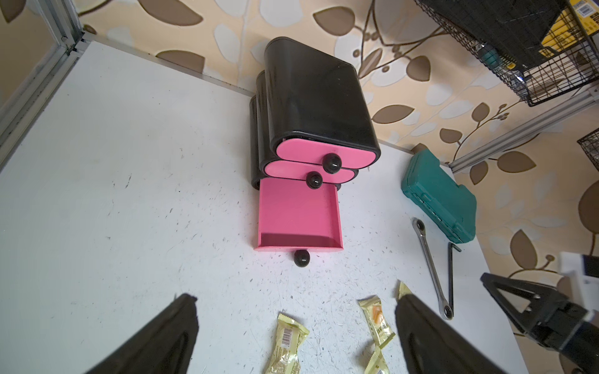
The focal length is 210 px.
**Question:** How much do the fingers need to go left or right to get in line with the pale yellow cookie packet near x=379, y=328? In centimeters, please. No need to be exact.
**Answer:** right 16

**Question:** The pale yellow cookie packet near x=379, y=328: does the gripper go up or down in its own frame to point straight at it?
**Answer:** down

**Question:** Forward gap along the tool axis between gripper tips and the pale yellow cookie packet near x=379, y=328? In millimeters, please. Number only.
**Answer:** 187

